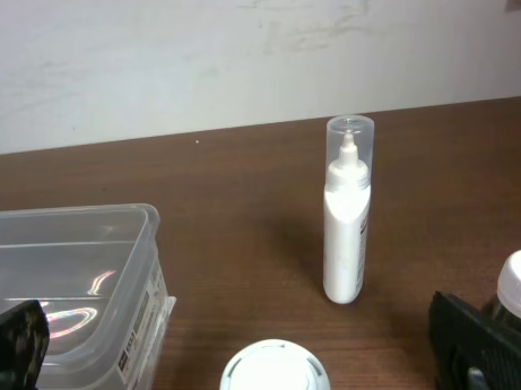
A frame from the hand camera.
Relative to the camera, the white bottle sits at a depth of 24.6 centimeters.
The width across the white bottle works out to 2.8 centimeters.
